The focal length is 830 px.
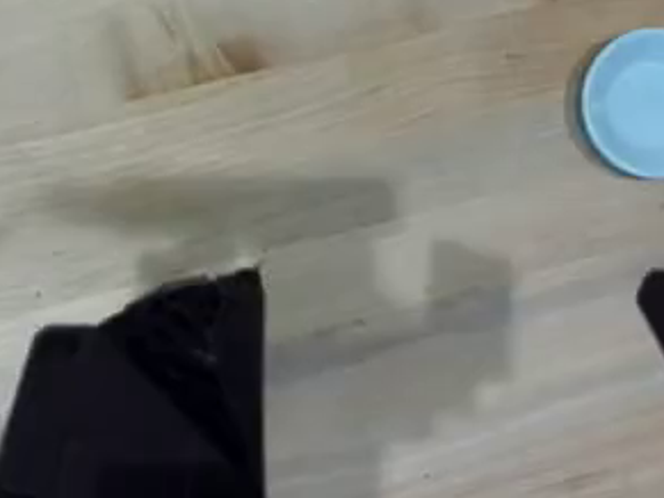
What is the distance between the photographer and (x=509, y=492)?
447mm

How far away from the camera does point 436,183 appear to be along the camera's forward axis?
0.440m

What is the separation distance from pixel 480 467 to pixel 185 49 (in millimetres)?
265

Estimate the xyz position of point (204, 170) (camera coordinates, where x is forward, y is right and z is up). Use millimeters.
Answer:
(419, -65, 40)

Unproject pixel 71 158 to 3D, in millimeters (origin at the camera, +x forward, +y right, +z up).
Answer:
(407, -131, 45)

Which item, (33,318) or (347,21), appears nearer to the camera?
(33,318)

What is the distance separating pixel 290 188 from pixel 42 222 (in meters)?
0.127

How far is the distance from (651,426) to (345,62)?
25.2cm

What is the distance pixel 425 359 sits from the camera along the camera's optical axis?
439 mm

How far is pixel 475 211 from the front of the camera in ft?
1.457

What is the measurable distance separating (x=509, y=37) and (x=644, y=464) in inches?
9.36

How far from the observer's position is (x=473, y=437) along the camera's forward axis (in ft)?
1.456

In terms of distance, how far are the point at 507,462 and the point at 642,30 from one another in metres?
0.236

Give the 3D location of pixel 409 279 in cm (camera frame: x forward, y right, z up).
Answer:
(43.8, 4.0, -1.6)

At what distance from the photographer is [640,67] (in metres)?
0.454

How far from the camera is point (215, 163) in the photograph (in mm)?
420

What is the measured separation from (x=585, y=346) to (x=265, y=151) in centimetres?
19.8

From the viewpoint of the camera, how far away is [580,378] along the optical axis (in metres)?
0.454

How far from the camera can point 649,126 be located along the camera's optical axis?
1.494ft

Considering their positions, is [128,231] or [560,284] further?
[560,284]
